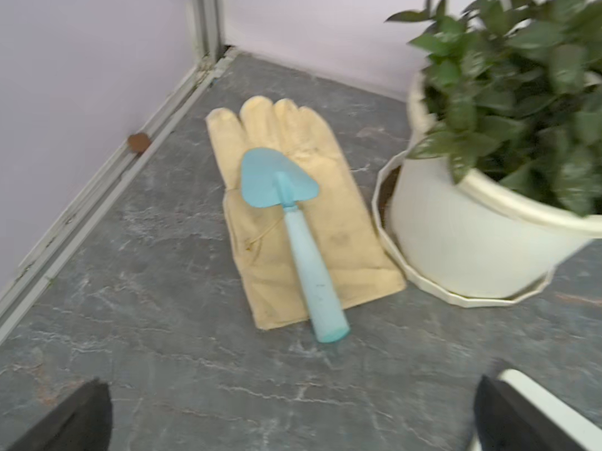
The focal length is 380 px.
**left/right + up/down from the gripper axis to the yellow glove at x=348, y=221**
0.059 m right; 0.094 m down.

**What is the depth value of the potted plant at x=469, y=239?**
About 0.252 m.

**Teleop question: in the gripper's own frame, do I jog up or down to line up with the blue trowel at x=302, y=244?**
Down.

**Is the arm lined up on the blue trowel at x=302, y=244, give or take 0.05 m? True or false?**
False.

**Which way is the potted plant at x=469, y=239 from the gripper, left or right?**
Right.

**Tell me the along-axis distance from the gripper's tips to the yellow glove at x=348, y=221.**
About 0.241 m.

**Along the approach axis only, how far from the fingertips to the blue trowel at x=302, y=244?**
About 0.197 m.

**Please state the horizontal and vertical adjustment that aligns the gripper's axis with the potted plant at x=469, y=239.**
0.123 m right; 0.052 m down.

